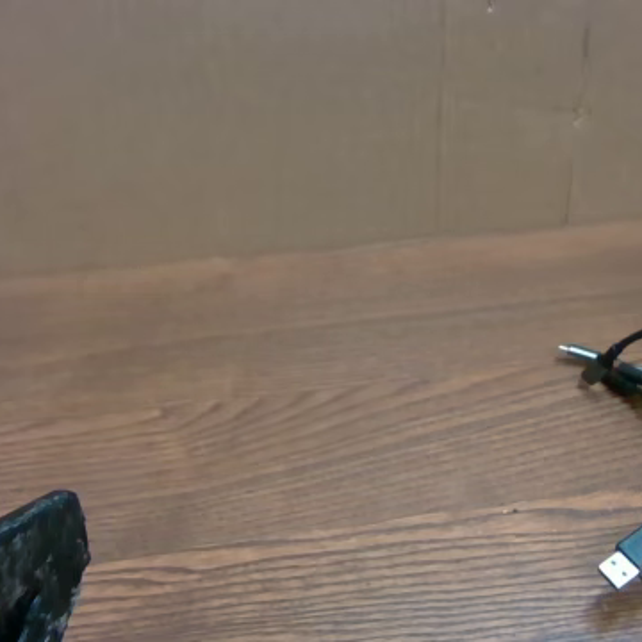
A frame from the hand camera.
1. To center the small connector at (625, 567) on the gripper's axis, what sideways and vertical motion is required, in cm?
right 10.5 cm, then down 12.6 cm
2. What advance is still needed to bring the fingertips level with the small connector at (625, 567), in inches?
4.0 in
